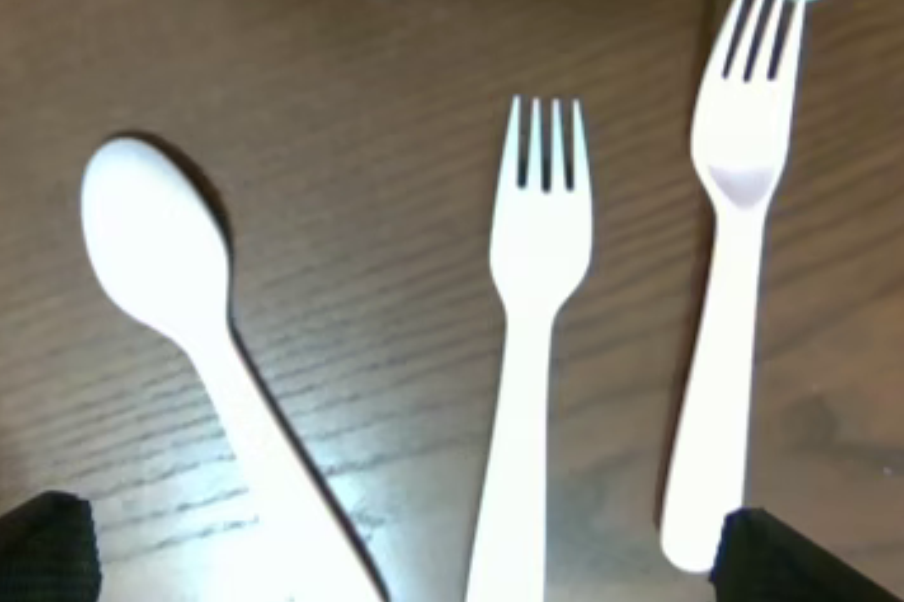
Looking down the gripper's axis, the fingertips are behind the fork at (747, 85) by 140 millimetres.
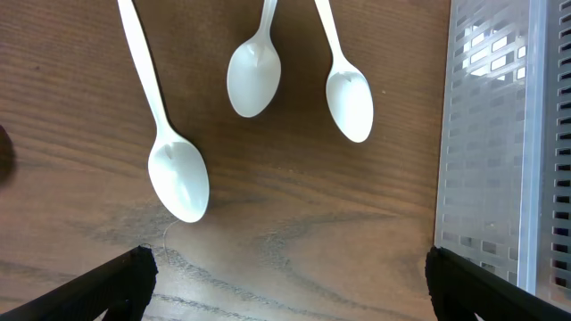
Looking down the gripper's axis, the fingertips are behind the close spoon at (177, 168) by 104 millimetres.
